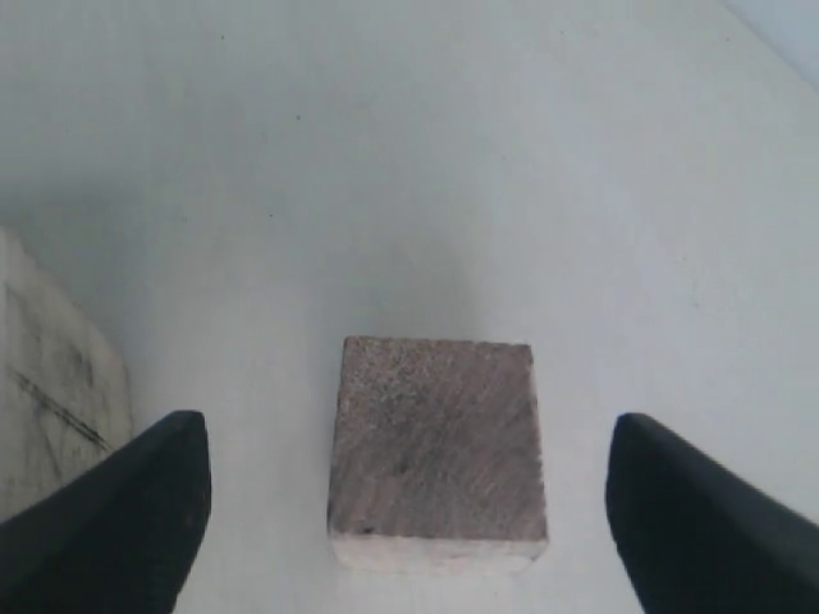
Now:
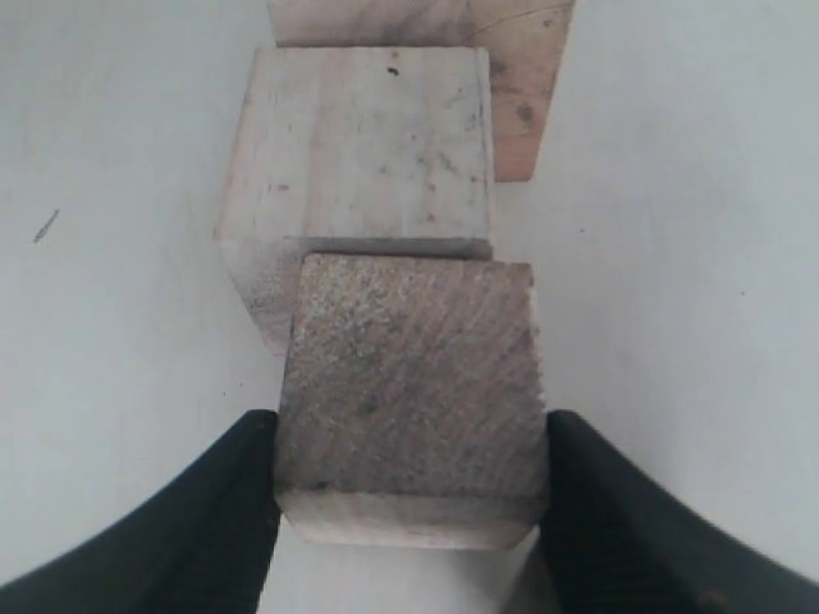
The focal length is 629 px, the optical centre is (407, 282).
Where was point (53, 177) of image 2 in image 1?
out of view
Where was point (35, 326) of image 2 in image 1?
out of view
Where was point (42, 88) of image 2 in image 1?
out of view
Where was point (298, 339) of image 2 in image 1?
moved
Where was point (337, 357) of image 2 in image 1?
moved
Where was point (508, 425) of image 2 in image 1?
moved
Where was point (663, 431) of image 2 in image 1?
out of view
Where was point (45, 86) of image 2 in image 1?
out of view
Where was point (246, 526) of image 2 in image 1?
on the gripper
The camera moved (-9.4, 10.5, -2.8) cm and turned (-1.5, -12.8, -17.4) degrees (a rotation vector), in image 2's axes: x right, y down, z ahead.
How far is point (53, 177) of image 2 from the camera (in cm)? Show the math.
In image 1: out of view, so can't triangulate
Depth by eye ≈ 22.8 cm
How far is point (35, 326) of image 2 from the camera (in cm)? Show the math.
In image 1: out of view, so can't triangulate
Depth by eye ≈ 19.6 cm
